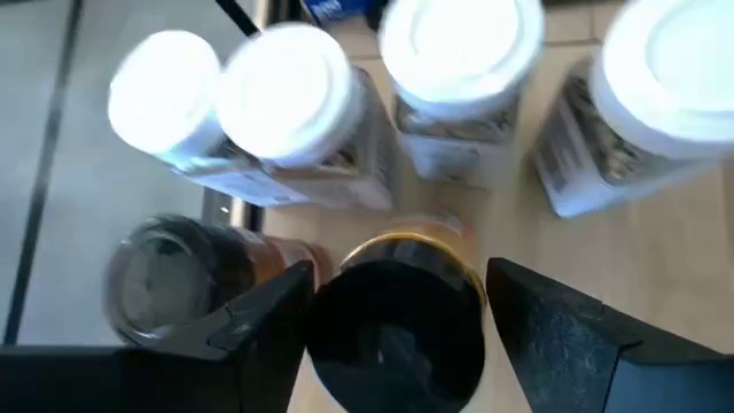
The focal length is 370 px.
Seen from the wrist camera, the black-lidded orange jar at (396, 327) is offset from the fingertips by 0.4 centimeters to the left.
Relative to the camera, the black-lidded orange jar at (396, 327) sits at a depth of 7.7 centimeters.
